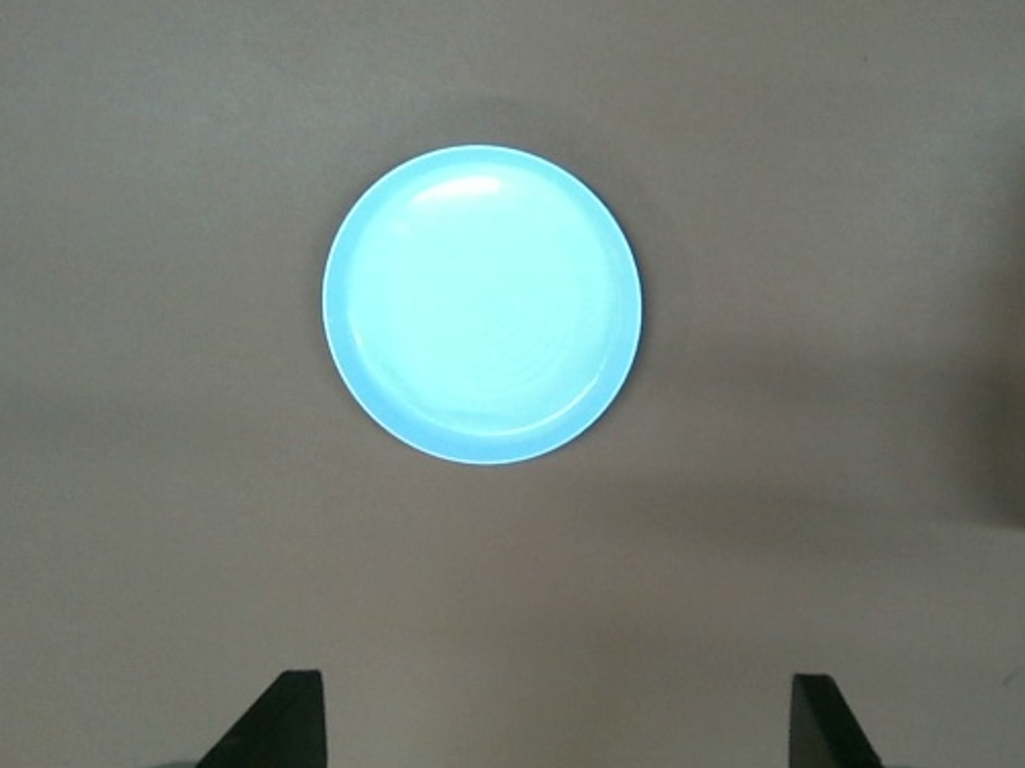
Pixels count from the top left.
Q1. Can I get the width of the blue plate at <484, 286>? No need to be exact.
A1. About 18 cm

